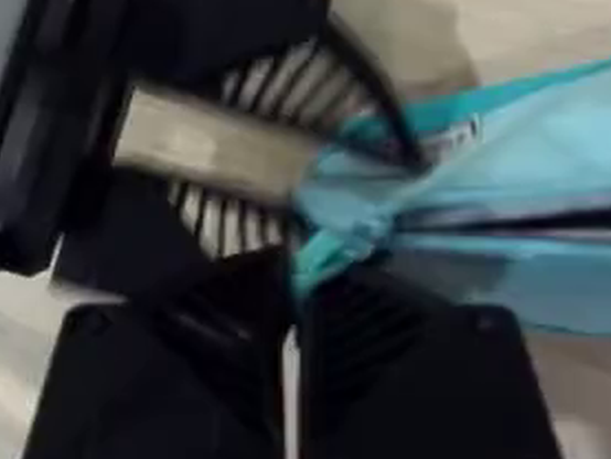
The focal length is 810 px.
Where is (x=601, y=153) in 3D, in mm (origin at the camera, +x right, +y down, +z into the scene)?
(77, -20, 213)

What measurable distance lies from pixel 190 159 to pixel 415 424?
0.856 ft

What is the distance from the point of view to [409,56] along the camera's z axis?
0.33 m

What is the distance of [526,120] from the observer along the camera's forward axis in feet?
0.77

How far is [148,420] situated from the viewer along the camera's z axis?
12.8 cm

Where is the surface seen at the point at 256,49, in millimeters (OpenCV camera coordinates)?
(-14, -50, 222)

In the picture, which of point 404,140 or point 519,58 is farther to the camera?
point 519,58

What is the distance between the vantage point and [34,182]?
0.20m

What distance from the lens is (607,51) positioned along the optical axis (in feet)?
0.98

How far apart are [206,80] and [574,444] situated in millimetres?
206

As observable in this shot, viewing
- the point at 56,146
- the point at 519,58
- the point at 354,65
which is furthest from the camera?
the point at 519,58

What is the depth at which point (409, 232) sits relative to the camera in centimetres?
22.0

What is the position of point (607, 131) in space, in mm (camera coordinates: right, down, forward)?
(81, -26, 217)

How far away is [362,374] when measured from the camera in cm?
14.4

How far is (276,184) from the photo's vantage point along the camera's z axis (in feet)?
1.17

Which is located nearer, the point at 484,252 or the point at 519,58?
the point at 484,252

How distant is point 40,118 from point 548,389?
221 millimetres

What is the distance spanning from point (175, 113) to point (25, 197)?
0.574 ft

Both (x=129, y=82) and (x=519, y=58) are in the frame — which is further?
(x=519, y=58)

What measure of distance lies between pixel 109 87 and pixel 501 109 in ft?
0.45

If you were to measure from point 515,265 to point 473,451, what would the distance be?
4.20 inches

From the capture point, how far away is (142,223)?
215 millimetres

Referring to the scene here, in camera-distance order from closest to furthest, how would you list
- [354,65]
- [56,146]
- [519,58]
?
[56,146], [354,65], [519,58]
